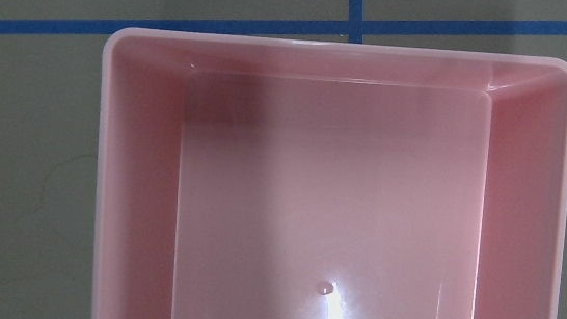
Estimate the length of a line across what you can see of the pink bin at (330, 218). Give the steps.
Actual size ≈ 24.5 cm
Edge pixels: (97, 210), (563, 233)
Size in pixels = sqrt((563 - 97)^2 + (233 - 210)^2) = 467 px
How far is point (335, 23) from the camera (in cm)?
34.7
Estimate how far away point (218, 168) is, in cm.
35.0
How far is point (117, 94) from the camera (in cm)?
25.8
